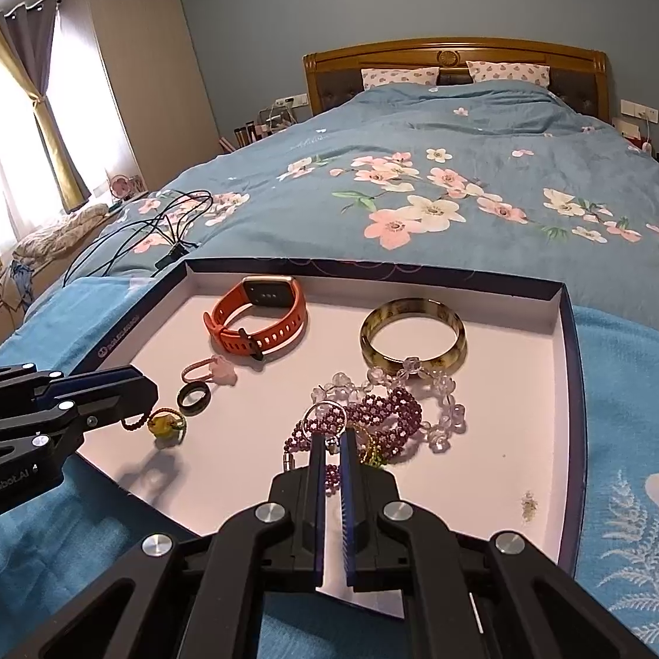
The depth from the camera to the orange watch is 25.3 centimetres.
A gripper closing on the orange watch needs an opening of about 6.6 centimetres.
